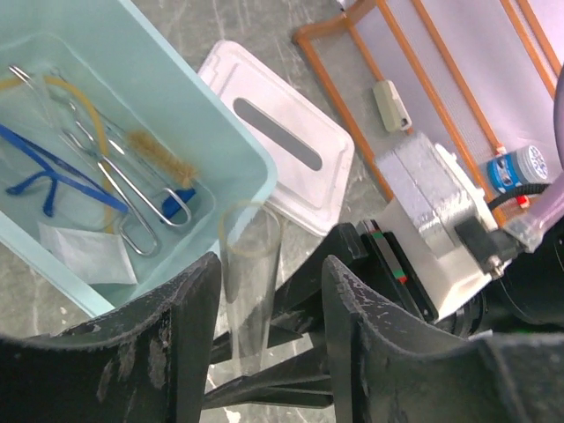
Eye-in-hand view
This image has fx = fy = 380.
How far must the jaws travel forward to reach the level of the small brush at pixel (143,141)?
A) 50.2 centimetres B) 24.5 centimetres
B)
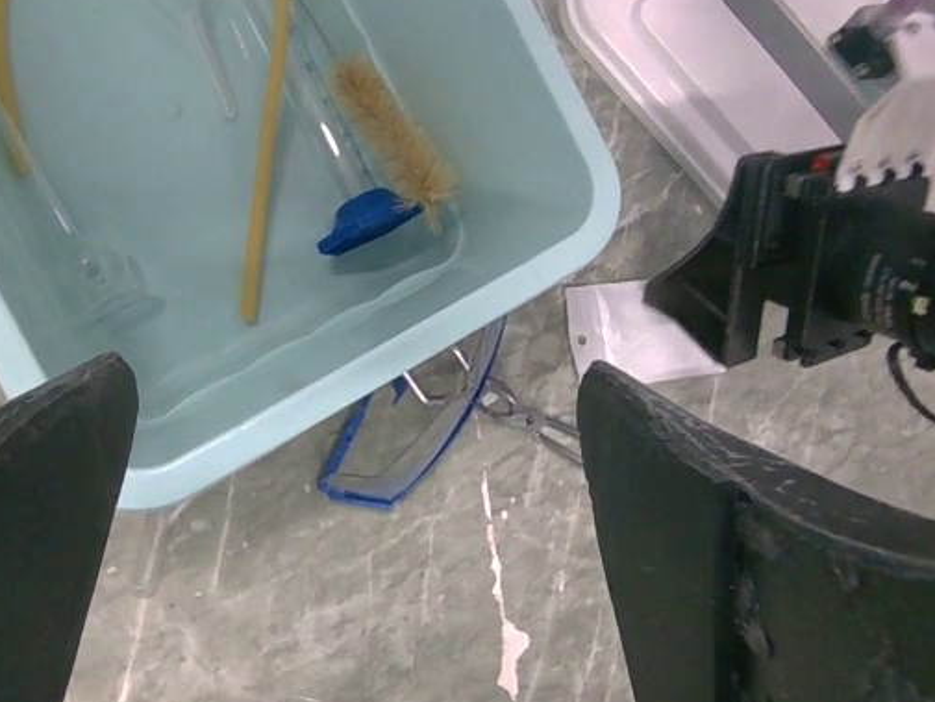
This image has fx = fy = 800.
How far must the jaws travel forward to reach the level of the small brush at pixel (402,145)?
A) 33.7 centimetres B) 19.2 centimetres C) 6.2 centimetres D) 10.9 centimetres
B)
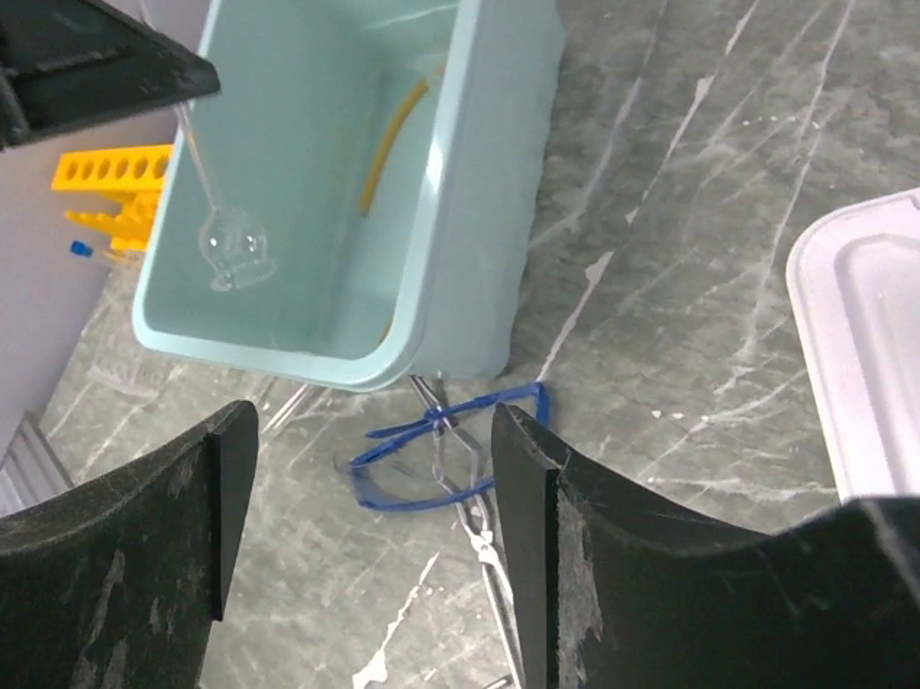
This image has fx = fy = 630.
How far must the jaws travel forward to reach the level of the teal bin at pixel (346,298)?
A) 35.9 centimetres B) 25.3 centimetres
B)
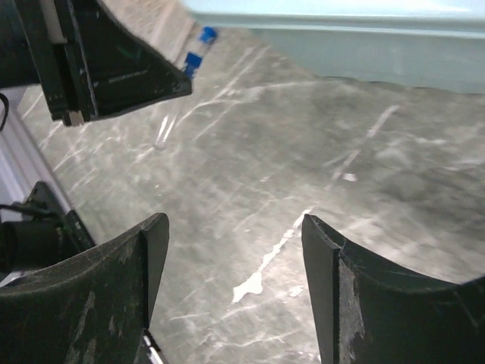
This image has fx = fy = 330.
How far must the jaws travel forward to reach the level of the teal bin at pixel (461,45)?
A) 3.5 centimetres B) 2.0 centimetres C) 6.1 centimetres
C)
